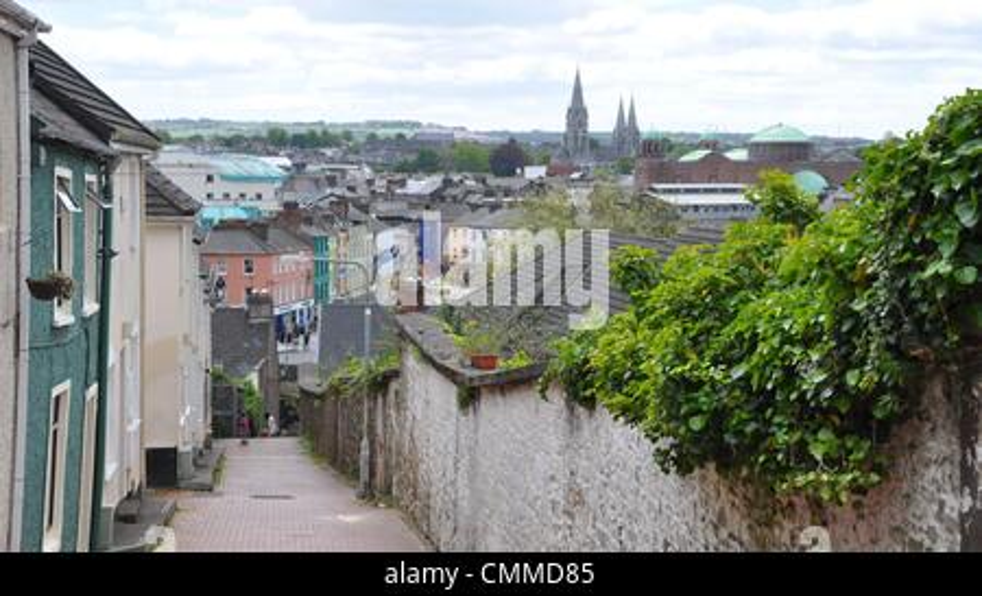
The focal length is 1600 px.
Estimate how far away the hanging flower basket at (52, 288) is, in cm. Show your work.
Endpoints: (27, 287), (74, 285)
True size ≈ 34.5 cm
Size in pixels = √((74 − 27)² + (287 − 285)²) = 47 px
Distance = focal length × true size ÷ size in pixels = 1600 × 34.5 ÷ 47 = 1174.5 cm
